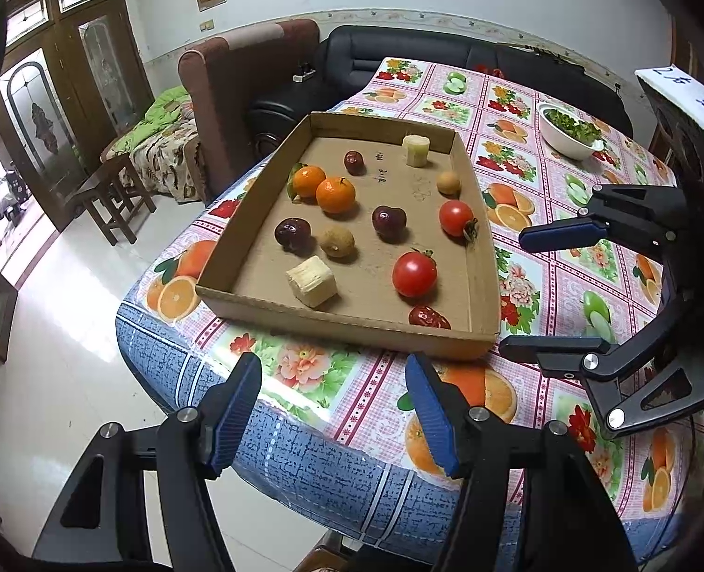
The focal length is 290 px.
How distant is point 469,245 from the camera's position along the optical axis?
24.4cm

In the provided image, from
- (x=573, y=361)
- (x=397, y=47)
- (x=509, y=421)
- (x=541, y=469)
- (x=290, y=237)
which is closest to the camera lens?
(x=541, y=469)

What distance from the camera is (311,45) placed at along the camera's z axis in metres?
1.334

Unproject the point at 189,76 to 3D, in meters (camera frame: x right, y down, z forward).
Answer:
(-0.709, -0.942, 0.881)

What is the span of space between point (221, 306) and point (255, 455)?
104mm

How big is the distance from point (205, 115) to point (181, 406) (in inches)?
54.18

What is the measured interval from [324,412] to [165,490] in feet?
0.430

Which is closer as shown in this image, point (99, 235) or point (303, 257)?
point (303, 257)

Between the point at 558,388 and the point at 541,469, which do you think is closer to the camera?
the point at 541,469

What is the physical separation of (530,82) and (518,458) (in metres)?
1.665

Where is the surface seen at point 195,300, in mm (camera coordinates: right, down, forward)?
(-130, 12, 215)

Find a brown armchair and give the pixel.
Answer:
(235, 97)

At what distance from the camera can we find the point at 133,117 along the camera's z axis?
1997 millimetres

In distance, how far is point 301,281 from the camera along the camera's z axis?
190 millimetres

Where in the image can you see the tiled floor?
(67, 331)

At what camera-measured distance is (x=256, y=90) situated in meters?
1.171

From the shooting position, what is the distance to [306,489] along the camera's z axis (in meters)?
0.145

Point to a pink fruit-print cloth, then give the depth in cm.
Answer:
(557, 284), 22.9 cm

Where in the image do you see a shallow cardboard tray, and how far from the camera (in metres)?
[480,275], 0.212 metres

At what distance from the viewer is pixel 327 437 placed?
0.518ft

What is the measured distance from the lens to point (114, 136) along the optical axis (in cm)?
186.6
